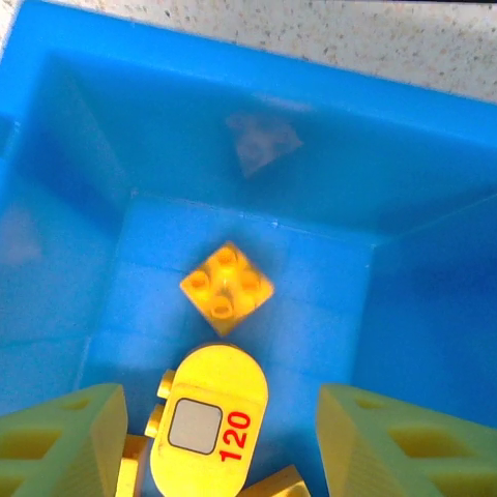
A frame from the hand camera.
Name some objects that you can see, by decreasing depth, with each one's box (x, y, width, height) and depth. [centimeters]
- yellow toy block: [180, 242, 93, 95], 19.1 cm
- yellow toy block: [145, 345, 123, 152], 15.8 cm
- yellow toy block: [115, 435, 34, 62], 15.6 cm

